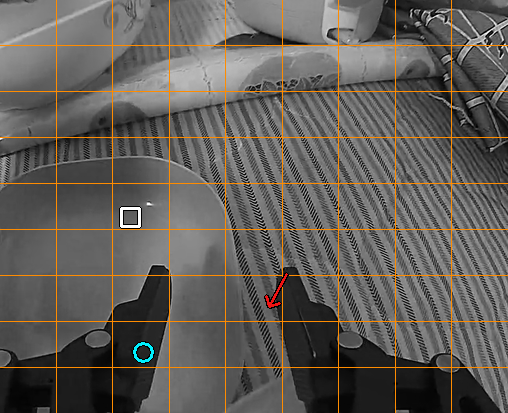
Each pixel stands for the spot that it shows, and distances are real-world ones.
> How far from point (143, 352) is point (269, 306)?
3.8 inches
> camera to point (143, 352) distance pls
3.0 inches
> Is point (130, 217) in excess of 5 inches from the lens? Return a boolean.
true
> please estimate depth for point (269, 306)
6.4 inches
